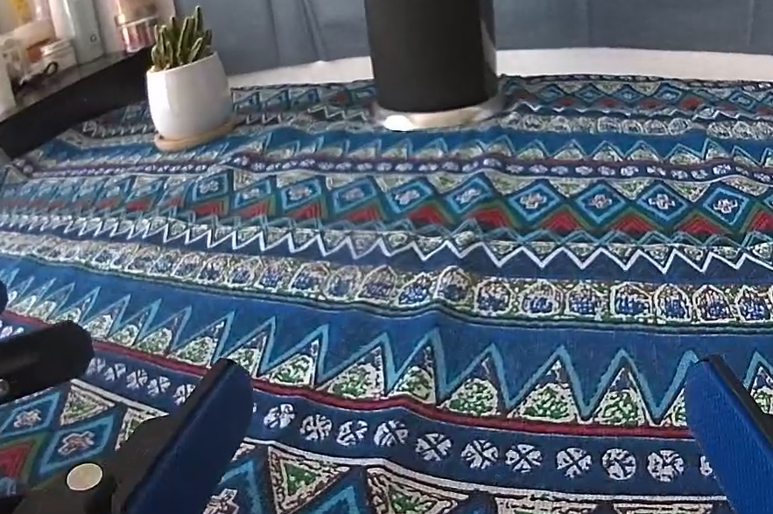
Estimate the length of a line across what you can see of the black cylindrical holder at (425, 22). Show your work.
Actual size ≈ 10.0 cm
Endpoints: (367, 28), (493, 16)
Size in pixels = √((493 − 367)² + (28 − 16)²) = 127 px
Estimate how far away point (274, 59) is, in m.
0.69
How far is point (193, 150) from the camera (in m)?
0.43
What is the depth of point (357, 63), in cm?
66.6
